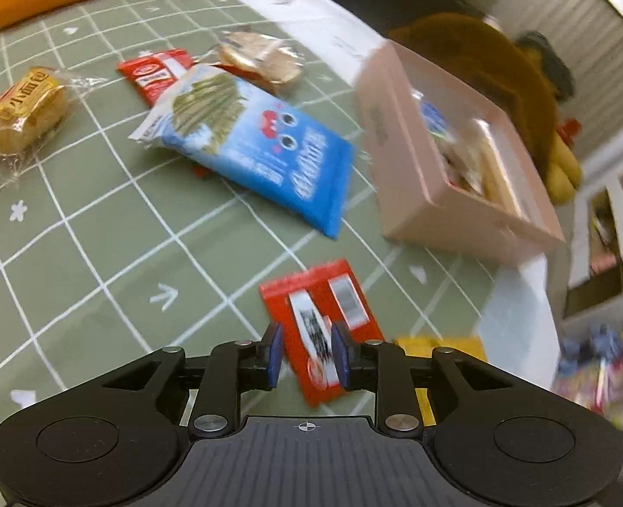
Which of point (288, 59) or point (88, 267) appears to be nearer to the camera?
point (88, 267)

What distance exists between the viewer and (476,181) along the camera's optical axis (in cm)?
29.5

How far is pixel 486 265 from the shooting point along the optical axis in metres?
0.28

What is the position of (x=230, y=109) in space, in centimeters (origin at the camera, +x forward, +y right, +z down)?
(19.7, -5.3, -9.5)

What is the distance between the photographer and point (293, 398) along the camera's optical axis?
0.16 meters

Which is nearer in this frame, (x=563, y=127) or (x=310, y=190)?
(x=310, y=190)

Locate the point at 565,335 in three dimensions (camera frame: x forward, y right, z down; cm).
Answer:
(172.4, 179.7, 58.5)

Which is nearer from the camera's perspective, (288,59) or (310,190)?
(310,190)

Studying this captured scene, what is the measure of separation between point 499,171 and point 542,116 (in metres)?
0.44

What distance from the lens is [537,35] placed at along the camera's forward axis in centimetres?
122.1

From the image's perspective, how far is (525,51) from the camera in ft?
4.31

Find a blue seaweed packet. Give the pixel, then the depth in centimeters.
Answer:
[257,145], 19.8 centimeters

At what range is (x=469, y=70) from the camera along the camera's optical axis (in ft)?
1.92

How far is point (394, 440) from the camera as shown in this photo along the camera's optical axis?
2.20 inches

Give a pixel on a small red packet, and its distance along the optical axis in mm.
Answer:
(317,305), 185 mm

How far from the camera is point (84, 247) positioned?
146 millimetres

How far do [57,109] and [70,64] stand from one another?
0.291ft

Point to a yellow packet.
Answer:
(463, 345)

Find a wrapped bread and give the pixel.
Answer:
(22, 112)

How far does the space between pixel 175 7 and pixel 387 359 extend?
0.40 meters

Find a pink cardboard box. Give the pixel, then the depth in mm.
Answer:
[409,171], 216 mm

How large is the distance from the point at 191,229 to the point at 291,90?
0.560 feet
